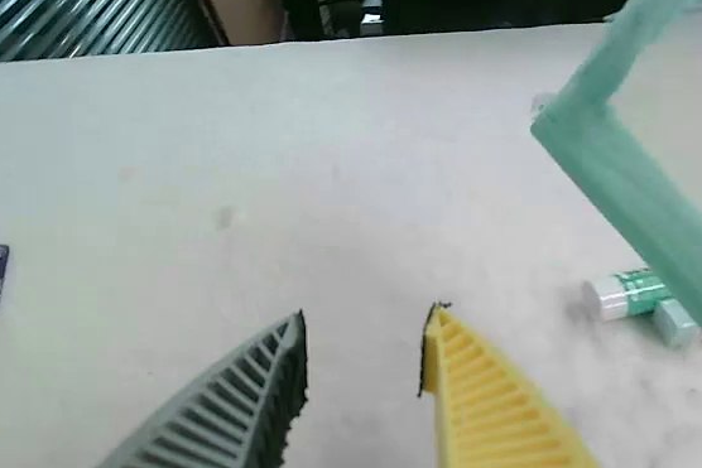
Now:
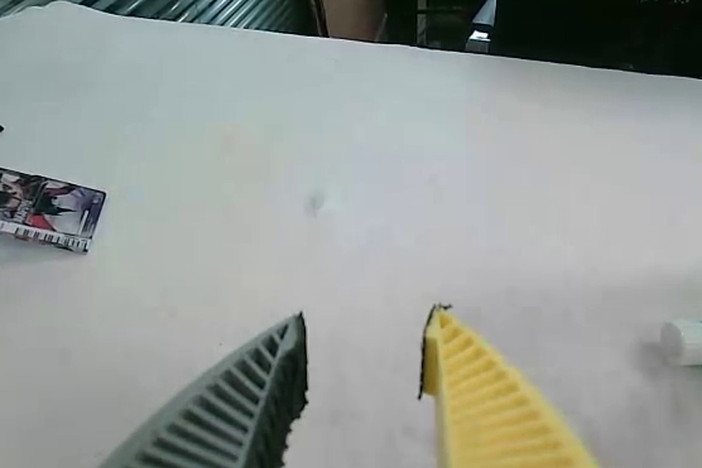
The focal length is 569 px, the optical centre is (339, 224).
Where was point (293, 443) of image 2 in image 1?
hidden
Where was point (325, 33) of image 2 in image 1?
[225, 43]
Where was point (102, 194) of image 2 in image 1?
[5, 248]
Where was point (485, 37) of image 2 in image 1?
[377, 18]
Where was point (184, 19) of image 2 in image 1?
[76, 53]
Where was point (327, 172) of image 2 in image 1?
[234, 180]
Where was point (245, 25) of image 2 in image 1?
[142, 49]
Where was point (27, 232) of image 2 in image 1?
out of view
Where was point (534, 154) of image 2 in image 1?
[431, 125]
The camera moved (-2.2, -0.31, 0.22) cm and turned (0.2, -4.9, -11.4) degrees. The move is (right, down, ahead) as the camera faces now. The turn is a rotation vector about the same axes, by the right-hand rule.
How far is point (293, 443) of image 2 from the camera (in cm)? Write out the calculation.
Match in image 1: hidden, so can't triangulate
Depth by eye ≈ 24.2 cm
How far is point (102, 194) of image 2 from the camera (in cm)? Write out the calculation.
Match in image 1: (5, 248)
Lens distortion: small
Without the rotation = (5, 248) rotated by (-0.2, 4.9, 11.4) degrees = (69, 190)
Disparity in x = 69 - 102 = -33 px
Pixels from centre = 69 - 339 = -270 px
Depth = (focal length * move right - pixels from centre * move ahead) / disparity = (569 * (-2.2) - (-270) * 0.22) / (-33) = (-1251.8 - (-59.4)) / (-33) = -1192.4 / (-33) = 36.1 cm
